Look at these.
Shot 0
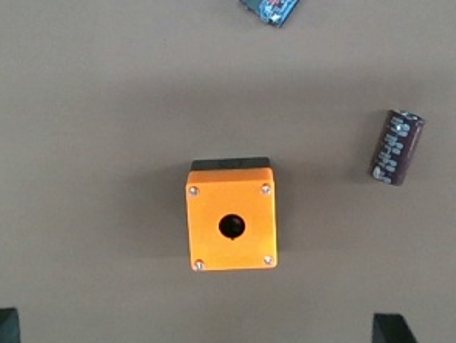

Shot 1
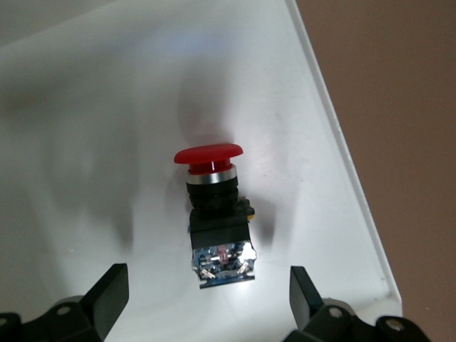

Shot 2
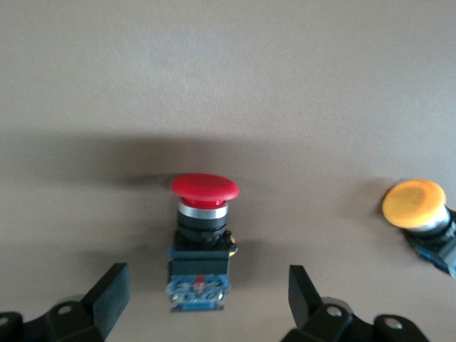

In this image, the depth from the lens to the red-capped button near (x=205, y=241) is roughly 161 mm.
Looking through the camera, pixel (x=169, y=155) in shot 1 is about 177 mm away.
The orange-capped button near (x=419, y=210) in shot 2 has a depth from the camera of 180 mm.
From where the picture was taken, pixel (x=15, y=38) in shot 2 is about 144 mm away.
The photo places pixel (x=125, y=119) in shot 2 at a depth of 161 mm.
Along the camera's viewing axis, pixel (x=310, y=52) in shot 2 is 174 mm out.
